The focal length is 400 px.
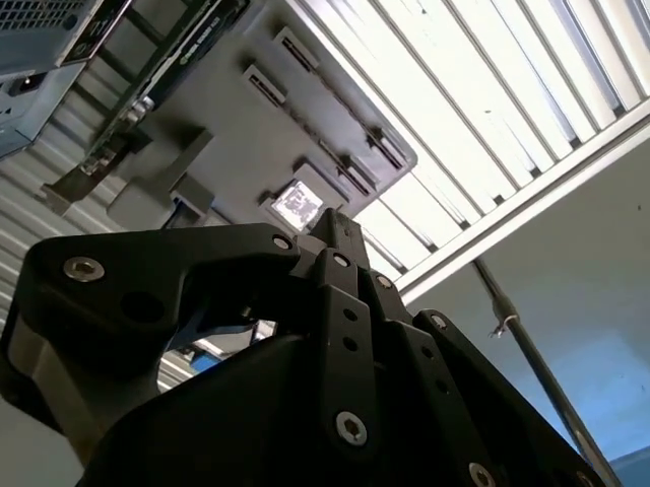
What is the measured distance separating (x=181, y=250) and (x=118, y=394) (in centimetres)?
3.3

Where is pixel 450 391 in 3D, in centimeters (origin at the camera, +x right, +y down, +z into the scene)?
(2.6, 3.1, 8.2)

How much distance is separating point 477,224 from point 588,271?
119.3 centimetres

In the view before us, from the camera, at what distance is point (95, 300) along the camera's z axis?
2.67 inches

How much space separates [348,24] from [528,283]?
4.255ft

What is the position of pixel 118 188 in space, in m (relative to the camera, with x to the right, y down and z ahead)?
(-0.195, -0.052, 0.377)

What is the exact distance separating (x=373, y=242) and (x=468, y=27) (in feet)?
0.673

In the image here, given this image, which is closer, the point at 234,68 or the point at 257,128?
the point at 234,68

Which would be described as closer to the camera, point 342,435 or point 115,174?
point 342,435

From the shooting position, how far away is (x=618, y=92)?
0.335 m

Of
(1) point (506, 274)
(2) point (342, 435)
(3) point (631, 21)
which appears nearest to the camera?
(2) point (342, 435)

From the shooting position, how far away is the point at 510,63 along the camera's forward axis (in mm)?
321

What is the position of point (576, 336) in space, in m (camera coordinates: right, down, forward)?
(0.941, 0.349, 1.485)

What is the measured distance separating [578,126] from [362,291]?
13.04 inches

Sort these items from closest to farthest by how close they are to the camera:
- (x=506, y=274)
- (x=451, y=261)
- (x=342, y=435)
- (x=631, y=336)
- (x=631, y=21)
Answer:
(x=342, y=435), (x=631, y=21), (x=451, y=261), (x=506, y=274), (x=631, y=336)

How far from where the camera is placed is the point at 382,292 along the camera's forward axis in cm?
12.0

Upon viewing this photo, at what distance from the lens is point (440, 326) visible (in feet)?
0.371

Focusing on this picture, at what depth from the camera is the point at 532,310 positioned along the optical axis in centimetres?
142.7

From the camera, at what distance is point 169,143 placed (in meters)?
0.348

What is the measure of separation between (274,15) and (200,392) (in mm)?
303

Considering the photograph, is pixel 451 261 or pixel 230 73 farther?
pixel 451 261

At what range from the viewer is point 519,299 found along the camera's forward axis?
4.607 feet

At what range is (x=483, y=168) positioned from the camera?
1.211 feet
